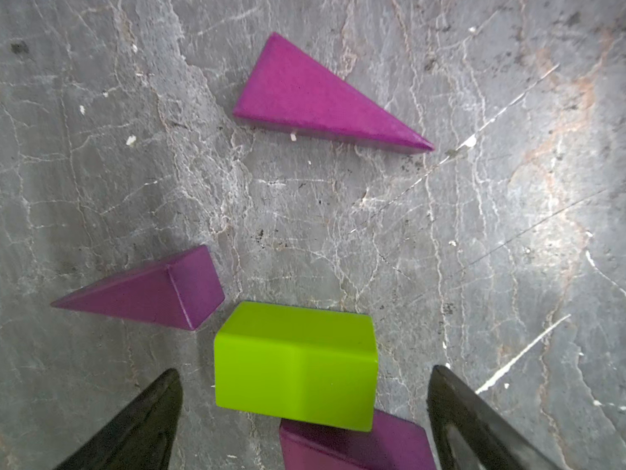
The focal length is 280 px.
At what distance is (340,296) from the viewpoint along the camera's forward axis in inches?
4.94

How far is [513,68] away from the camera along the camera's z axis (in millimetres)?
101

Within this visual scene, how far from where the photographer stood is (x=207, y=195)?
12.4 centimetres

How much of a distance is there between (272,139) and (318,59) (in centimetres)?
3.3

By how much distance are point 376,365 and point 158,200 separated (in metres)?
0.112

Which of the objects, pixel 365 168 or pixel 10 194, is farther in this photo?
pixel 10 194

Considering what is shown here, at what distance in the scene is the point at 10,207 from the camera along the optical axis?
0.450 ft

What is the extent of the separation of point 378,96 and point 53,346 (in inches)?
7.99

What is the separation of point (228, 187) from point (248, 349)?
0.063 meters

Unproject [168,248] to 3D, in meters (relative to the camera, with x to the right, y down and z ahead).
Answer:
(-0.068, 0.006, 0.131)

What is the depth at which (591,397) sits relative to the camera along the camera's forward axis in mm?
121

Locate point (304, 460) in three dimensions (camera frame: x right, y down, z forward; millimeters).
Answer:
(-4, 80, 109)

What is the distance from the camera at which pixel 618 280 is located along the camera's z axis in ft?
0.364

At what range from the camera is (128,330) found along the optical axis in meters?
0.143

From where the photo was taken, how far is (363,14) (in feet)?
0.338

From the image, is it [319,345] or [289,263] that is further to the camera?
[289,263]

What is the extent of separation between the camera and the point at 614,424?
122mm

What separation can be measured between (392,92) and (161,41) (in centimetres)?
9.6

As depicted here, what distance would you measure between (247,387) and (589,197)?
14.3 cm

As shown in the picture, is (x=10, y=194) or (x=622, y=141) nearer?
(x=622, y=141)

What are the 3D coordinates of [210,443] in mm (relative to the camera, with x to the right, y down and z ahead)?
(-55, 103, 151)
